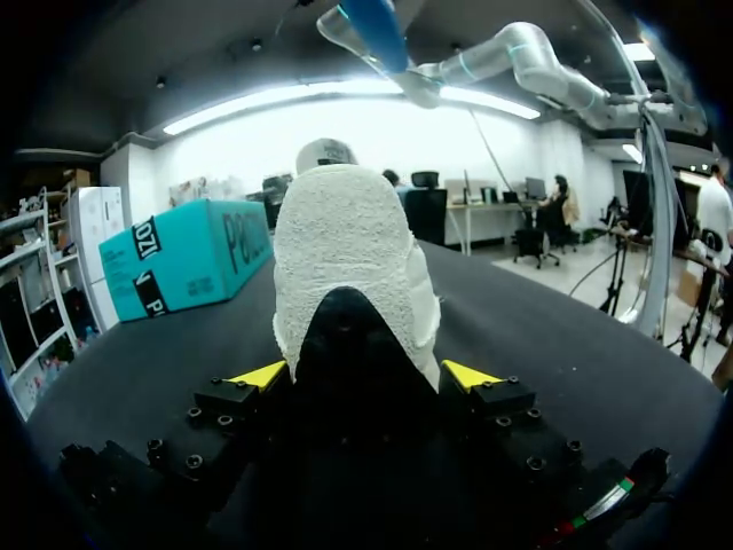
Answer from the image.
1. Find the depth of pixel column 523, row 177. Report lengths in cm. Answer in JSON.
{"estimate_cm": 345.7}
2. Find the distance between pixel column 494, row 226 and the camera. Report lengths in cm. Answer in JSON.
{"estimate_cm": 354.9}
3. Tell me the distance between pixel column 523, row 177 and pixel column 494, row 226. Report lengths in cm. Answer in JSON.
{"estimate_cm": 126.7}
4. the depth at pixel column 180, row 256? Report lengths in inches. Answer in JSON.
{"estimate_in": 11.1}
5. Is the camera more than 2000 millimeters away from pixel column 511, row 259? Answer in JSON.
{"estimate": true}
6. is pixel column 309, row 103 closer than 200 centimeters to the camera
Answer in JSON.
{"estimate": false}
